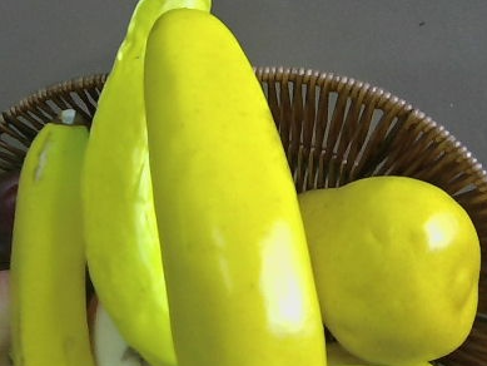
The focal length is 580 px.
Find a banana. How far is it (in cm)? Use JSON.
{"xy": [247, 327], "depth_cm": 11.9}
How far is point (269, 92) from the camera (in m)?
0.28
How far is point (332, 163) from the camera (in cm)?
29.9
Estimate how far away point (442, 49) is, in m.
0.30
